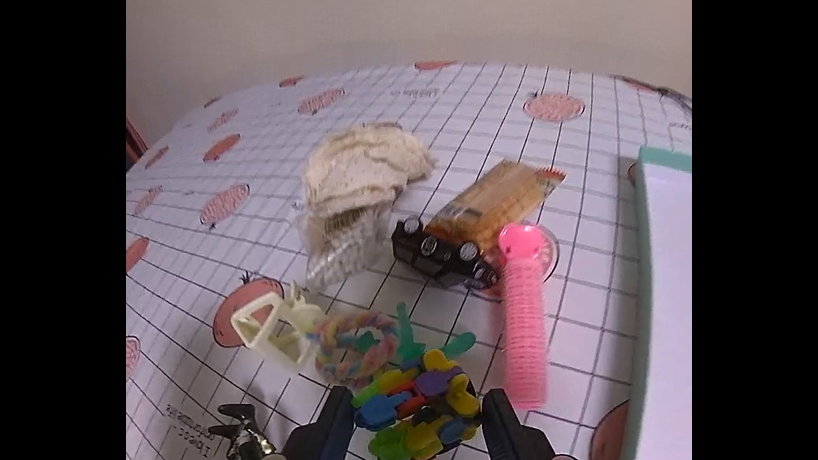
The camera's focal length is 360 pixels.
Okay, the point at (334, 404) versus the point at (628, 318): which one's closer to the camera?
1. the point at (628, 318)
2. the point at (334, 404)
2
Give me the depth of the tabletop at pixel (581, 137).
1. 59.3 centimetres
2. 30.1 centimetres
2
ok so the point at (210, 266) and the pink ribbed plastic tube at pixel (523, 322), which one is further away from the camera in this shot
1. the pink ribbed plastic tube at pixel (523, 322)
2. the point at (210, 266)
2
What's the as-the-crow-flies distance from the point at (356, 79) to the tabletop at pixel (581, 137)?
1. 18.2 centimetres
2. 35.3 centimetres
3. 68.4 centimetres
2
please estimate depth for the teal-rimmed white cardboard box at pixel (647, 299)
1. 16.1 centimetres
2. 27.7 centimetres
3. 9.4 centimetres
1
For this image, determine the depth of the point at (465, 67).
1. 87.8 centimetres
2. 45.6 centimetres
2
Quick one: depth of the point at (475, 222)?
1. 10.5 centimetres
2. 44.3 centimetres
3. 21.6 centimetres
3
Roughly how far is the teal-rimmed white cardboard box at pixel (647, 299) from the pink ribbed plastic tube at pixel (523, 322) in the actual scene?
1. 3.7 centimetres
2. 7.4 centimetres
2
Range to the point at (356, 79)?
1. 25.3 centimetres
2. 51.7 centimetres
2
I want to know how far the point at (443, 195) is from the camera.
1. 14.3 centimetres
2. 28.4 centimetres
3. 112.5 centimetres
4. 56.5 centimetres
2
